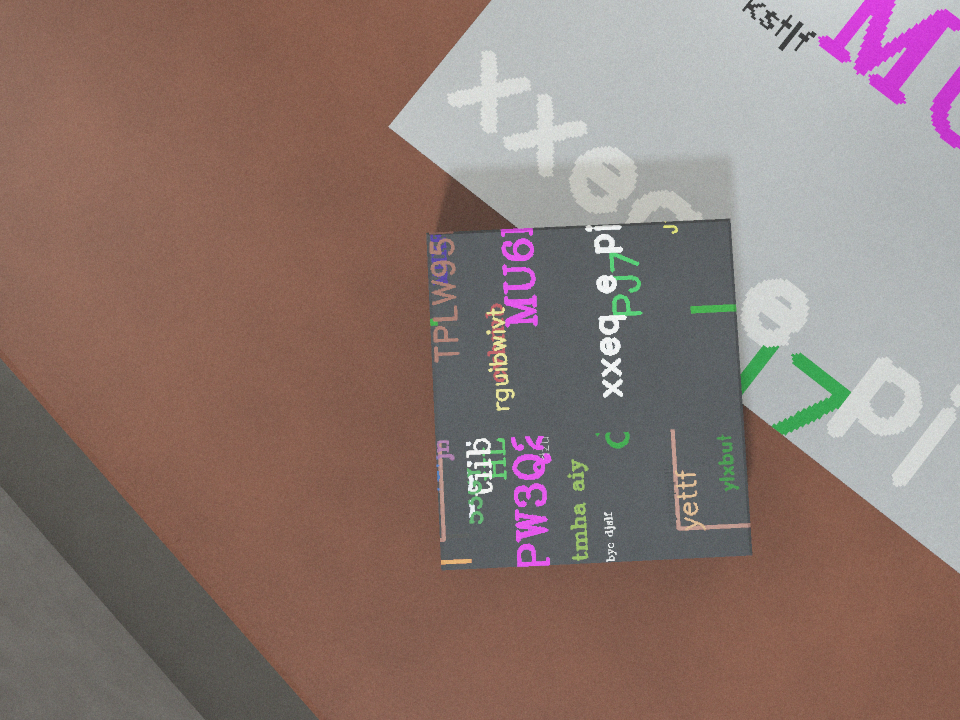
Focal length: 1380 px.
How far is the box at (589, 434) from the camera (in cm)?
32.9
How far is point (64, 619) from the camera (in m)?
1.14
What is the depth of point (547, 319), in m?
0.33
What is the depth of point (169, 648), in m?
1.26
